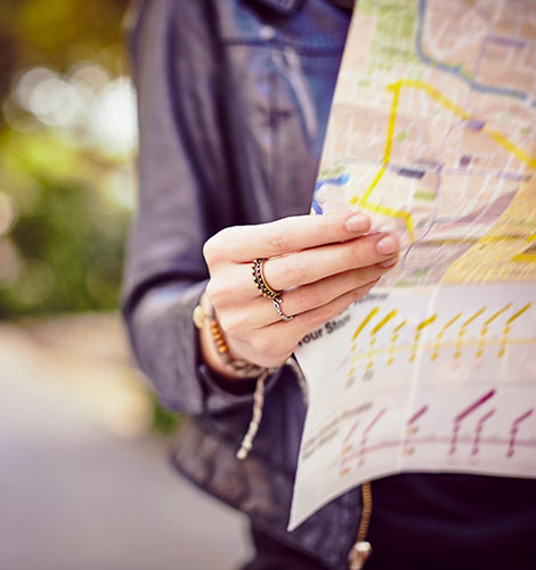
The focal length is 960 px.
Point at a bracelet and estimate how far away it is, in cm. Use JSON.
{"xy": [222, 344], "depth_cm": 50.1}
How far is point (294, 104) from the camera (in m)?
0.568
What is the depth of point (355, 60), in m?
0.485
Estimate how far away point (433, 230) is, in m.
0.450
